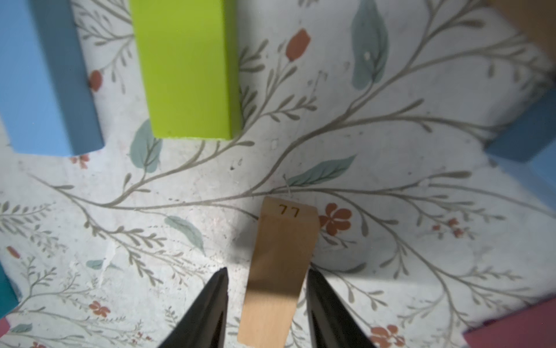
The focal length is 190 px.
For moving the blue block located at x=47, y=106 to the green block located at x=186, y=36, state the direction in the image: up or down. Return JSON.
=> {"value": "up"}
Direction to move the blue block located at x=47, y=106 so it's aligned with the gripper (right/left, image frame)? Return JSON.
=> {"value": "right"}
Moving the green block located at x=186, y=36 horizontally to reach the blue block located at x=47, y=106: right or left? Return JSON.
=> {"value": "left"}
